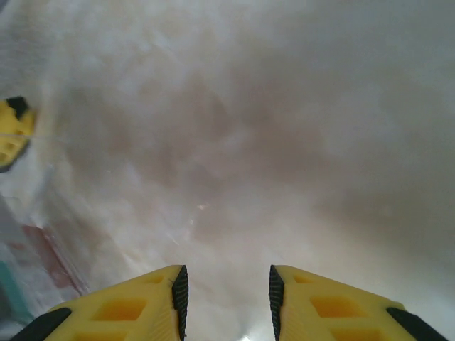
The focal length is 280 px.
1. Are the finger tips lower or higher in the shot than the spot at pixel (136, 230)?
lower
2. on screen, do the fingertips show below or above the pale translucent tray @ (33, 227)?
below
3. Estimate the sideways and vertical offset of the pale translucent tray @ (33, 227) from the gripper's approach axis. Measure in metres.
0.184m to the left, 0.088m down
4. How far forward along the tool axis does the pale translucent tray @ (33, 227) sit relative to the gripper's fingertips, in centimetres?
14.5cm
